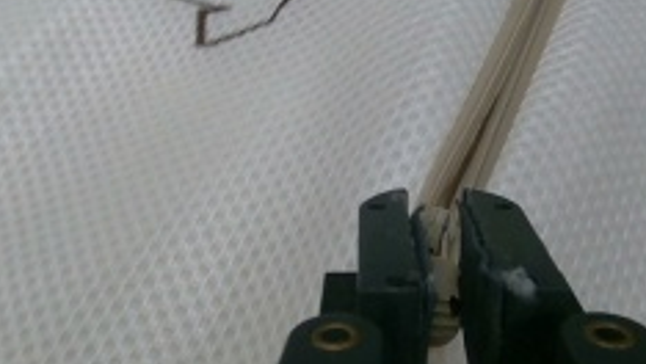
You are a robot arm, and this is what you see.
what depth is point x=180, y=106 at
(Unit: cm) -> 17.7 centimetres
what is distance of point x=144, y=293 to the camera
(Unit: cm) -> 14.9 centimetres
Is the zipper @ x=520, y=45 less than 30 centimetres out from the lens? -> yep
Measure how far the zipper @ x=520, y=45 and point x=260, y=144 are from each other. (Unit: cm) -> 8.7 centimetres
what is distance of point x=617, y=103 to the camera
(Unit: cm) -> 17.0 centimetres
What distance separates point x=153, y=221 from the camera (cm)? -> 15.9 centimetres
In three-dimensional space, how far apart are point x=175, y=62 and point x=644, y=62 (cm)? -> 14.4 centimetres
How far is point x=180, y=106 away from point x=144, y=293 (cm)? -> 5.6 centimetres
